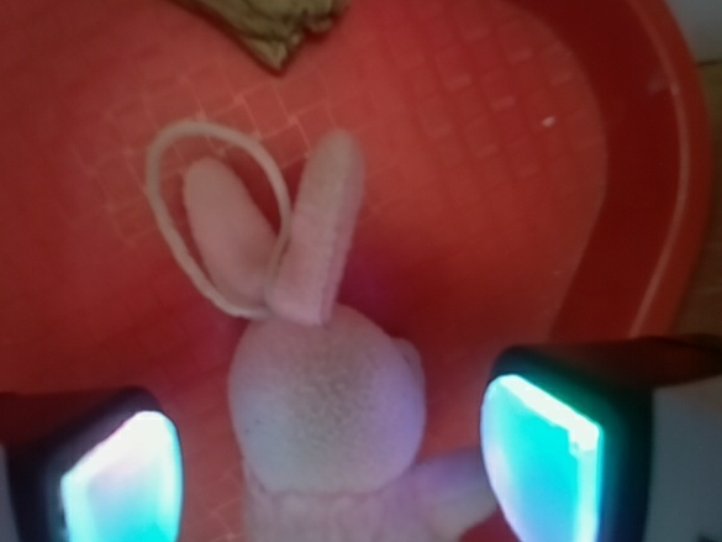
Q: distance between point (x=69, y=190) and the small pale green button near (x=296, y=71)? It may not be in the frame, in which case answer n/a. n/a
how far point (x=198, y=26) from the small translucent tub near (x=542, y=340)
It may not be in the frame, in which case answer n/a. n/a
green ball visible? nope
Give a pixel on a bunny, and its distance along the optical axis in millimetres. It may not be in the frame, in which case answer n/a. (x=321, y=400), 61 mm
